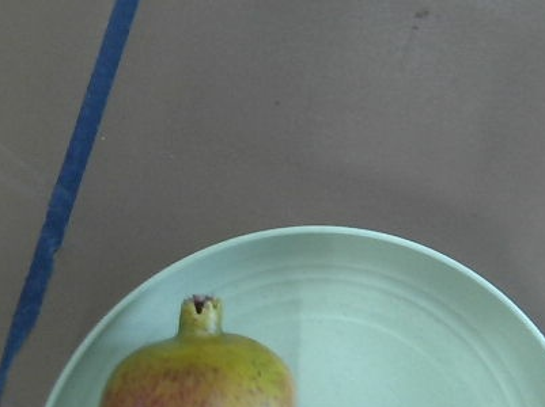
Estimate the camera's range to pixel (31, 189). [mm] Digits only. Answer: 284
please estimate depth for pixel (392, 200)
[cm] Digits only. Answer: 27.4
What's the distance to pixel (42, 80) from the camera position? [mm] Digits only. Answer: 286
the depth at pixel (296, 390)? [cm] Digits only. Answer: 26.7
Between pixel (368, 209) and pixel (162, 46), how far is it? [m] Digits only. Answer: 0.116
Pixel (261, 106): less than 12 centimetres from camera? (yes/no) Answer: no
